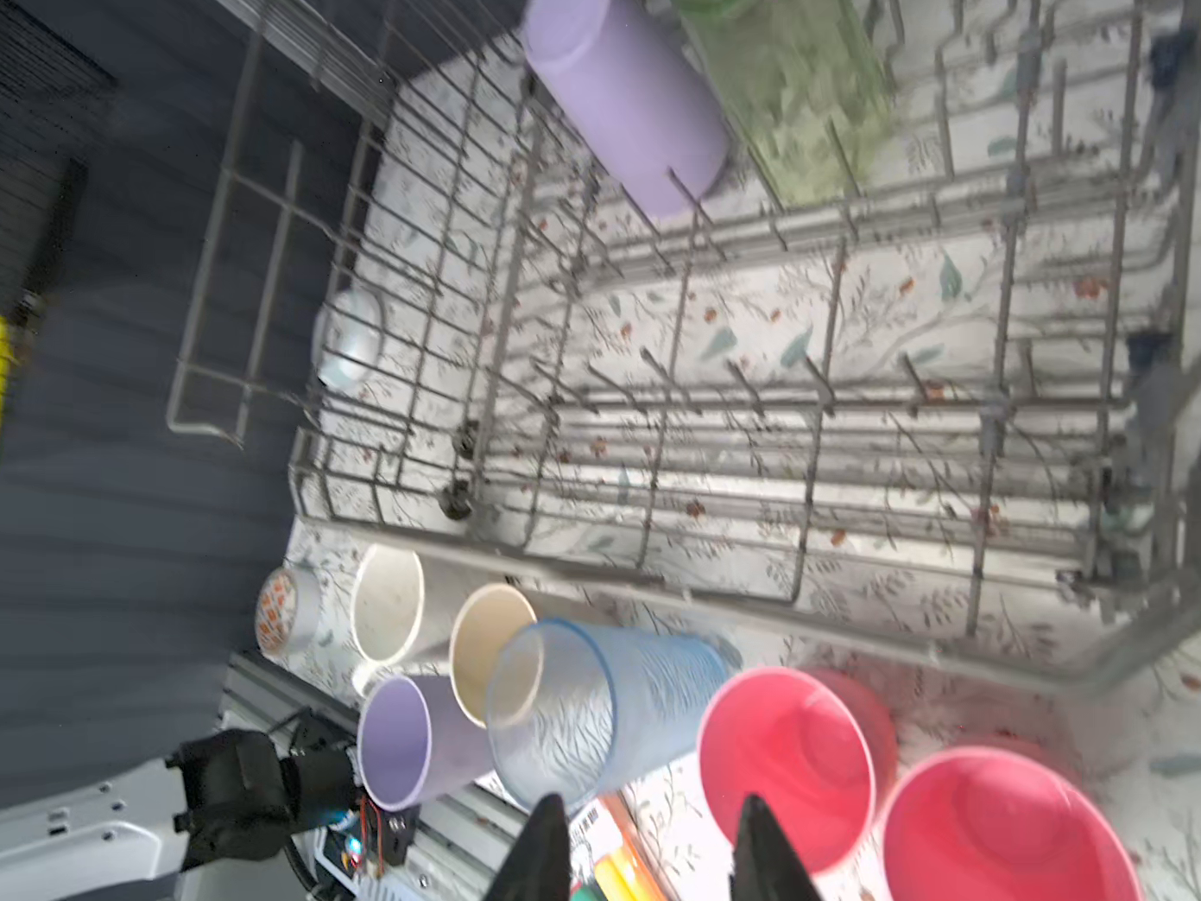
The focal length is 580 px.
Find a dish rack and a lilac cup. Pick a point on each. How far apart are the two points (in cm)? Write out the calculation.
Dish rack: at (828, 422), depth ≈ 37.1 cm
Lilac cup: at (419, 707), depth ≈ 40.6 cm
Offset in the image plane ≈ 32.9 cm
Depth offset = 40.6 − 37.1 = 3.5 cm
Total distance = √(offset in the image plane² + depth offset²) = √(32.9² + 3.5²) = 33.1 cm
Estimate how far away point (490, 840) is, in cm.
46.2
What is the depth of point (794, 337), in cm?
39.3
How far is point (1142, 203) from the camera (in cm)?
30.0
